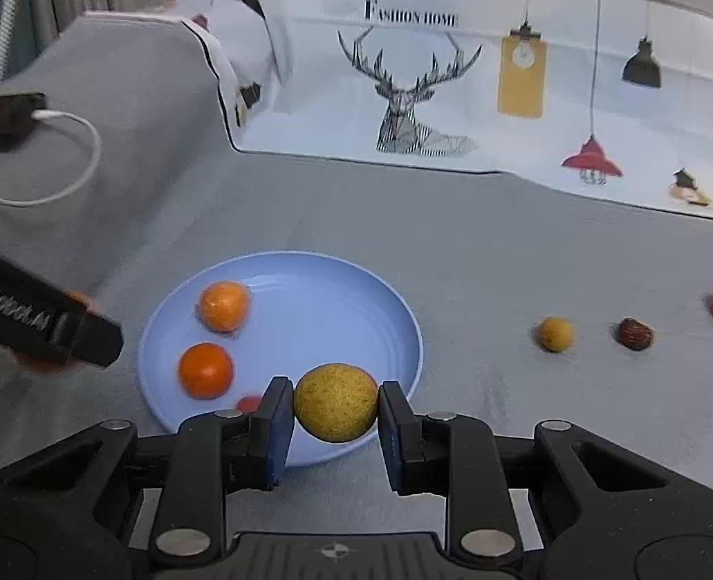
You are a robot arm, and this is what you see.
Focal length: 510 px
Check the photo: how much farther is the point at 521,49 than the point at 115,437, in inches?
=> 20.5 inches
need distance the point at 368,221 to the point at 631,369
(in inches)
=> 11.2 inches
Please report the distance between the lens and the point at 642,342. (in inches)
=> 14.8 inches
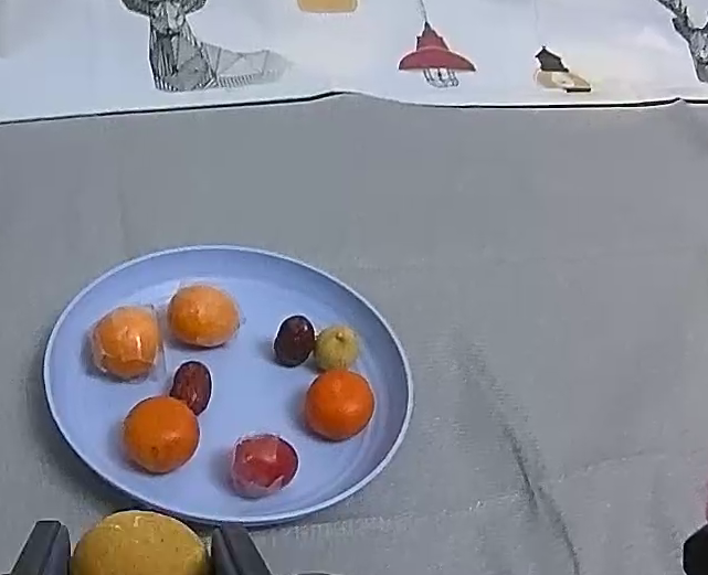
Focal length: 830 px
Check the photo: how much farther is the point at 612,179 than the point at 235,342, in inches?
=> 8.9 inches
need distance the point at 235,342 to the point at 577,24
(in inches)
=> 23.4 inches
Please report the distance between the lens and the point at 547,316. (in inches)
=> 21.8 inches
